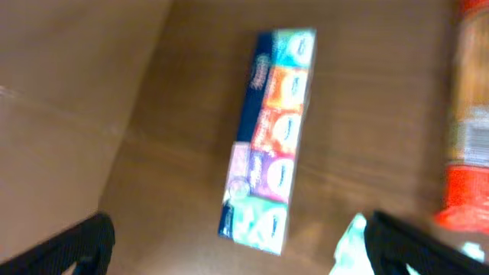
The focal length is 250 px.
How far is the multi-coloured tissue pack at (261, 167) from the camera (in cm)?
30.7
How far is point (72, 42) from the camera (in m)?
0.33
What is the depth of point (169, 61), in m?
0.45
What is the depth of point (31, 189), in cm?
31.9
